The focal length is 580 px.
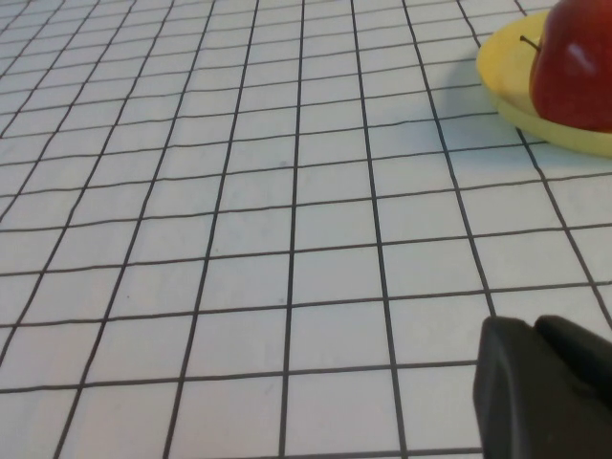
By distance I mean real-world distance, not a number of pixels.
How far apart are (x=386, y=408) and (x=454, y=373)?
0.034 metres

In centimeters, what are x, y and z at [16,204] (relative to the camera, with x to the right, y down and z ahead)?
(-19.2, -2.6, 39.3)

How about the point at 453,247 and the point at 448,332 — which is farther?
the point at 453,247

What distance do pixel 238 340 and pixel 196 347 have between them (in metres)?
0.021

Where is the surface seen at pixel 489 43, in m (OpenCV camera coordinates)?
(0.137, -0.147, 0.432)

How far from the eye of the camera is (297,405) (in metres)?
0.253

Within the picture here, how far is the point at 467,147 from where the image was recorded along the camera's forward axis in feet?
1.224

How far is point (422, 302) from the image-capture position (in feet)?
0.937

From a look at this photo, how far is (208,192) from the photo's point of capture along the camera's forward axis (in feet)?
1.229

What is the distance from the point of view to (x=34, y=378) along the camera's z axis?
0.929 feet

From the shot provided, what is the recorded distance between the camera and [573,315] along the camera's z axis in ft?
0.883

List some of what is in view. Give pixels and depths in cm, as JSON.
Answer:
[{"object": "yellow plate", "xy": [507, 72], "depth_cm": 42.5}]

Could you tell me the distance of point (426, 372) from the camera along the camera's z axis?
0.844ft

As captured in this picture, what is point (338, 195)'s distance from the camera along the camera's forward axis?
1.167ft

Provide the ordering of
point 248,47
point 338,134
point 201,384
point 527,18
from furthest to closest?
point 248,47, point 527,18, point 338,134, point 201,384

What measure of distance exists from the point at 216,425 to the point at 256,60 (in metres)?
0.348

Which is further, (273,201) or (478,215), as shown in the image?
(273,201)

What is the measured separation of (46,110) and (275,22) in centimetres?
22.5
